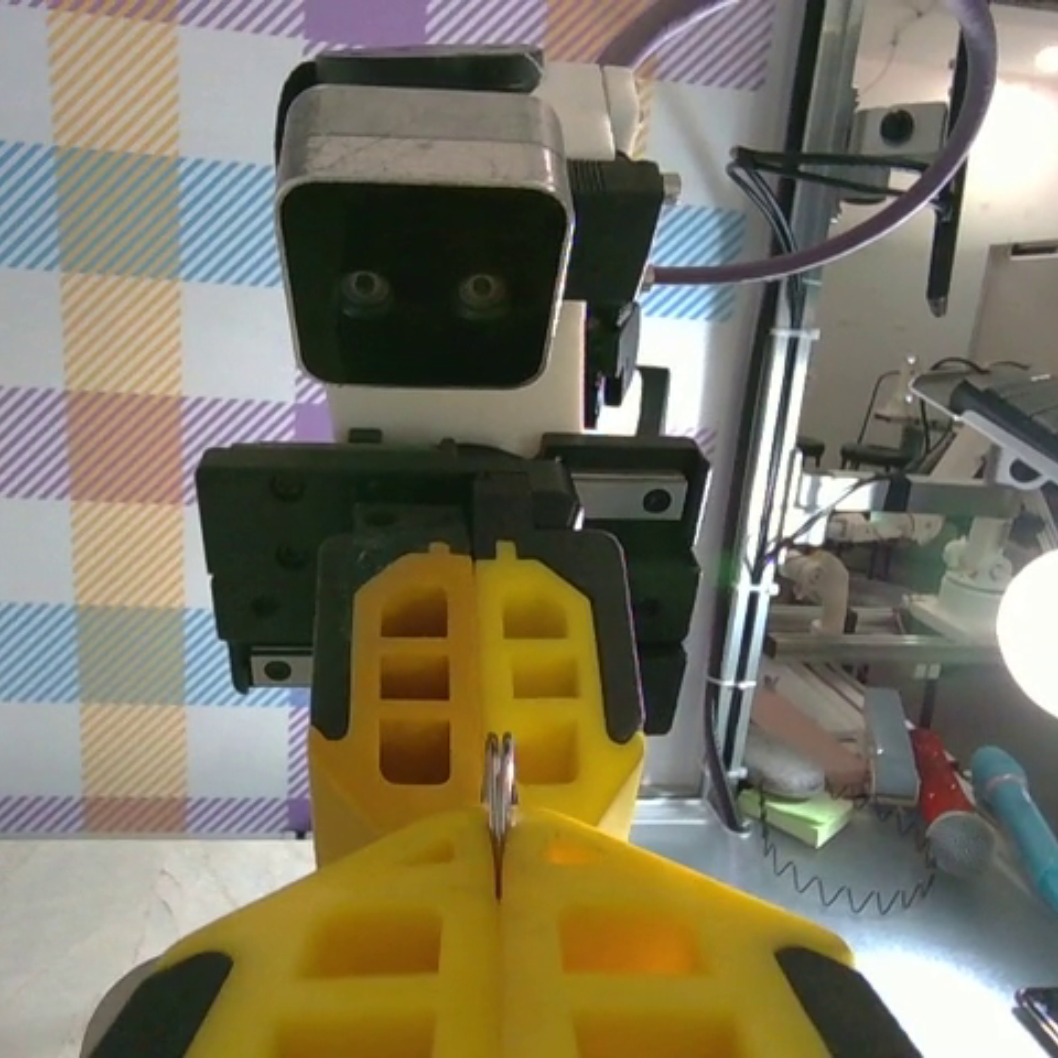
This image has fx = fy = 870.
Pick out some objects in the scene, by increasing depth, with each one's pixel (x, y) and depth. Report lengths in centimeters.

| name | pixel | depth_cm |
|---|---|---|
| green sticky note pad | [816, 821] | 73.0 |
| red cylindrical object | [942, 792] | 76.7 |

